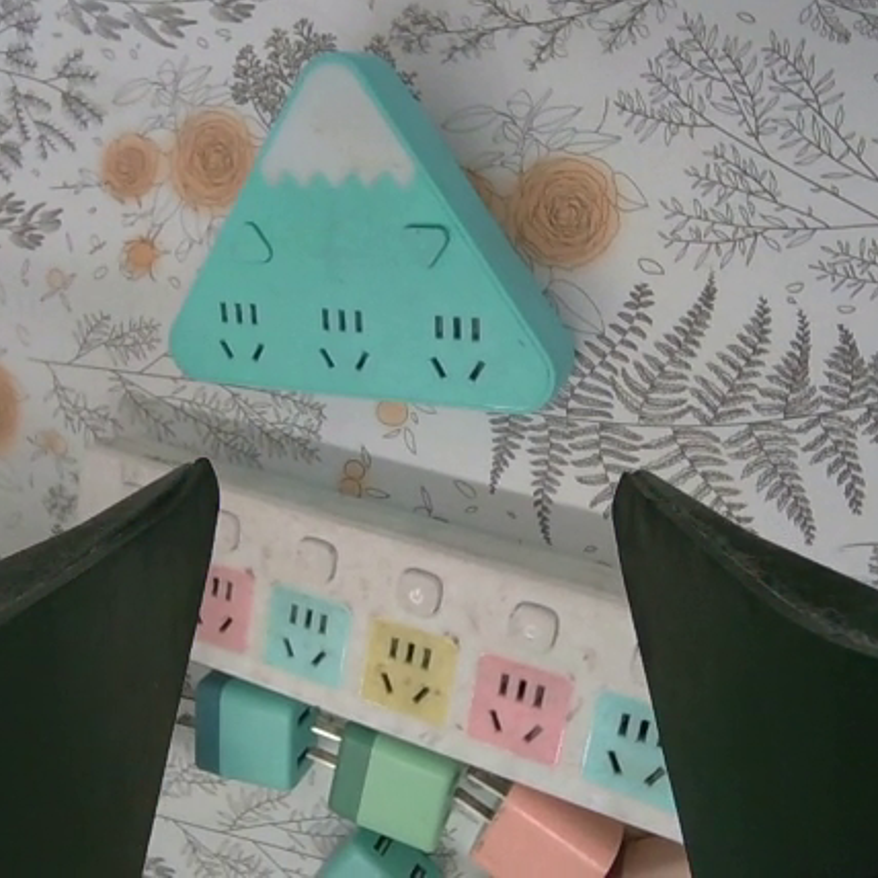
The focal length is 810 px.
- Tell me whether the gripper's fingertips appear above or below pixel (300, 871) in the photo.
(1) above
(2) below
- (1)
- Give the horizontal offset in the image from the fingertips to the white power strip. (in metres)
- right: 0.020 m
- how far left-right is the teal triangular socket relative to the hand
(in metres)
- left: 0.019 m
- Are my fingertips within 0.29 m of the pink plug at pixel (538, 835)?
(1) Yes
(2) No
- (1)
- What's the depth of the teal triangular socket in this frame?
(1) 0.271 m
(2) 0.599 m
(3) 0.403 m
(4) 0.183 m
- (1)
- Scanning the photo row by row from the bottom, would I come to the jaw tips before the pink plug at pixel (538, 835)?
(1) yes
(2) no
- (2)
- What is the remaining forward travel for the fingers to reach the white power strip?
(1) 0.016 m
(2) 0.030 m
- (2)
